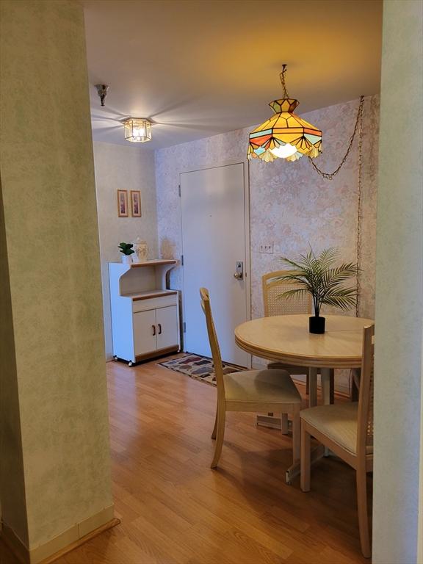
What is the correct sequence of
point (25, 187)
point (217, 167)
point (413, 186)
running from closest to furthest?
point (413, 186)
point (25, 187)
point (217, 167)

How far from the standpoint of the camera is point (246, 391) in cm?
238

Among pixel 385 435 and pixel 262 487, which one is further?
pixel 262 487

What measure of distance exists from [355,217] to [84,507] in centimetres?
271

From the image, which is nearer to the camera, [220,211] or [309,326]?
[309,326]

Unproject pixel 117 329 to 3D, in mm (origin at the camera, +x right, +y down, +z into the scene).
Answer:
(-1038, 521, 4465)

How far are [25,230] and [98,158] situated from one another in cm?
295

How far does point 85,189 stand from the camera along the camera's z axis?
1.78 meters

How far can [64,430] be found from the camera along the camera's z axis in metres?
1.76

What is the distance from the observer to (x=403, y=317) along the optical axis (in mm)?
944

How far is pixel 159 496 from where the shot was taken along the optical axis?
216cm

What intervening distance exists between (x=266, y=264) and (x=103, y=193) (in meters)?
1.92

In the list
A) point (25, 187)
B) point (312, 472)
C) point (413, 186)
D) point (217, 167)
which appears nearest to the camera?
point (413, 186)

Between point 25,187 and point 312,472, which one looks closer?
point 25,187

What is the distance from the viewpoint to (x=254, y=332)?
2566 mm

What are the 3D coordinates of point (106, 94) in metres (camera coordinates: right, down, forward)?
(-0.72, -1.28, 2.76)

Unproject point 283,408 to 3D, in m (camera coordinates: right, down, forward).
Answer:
(0.40, 0.71, 2.28)

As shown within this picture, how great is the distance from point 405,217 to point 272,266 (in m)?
2.92

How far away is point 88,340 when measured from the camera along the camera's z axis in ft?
6.01

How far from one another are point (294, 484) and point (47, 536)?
1.28 meters

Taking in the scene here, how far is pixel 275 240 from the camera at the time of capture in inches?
149

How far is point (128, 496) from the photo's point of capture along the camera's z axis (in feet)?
7.14

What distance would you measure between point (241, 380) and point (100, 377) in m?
0.98
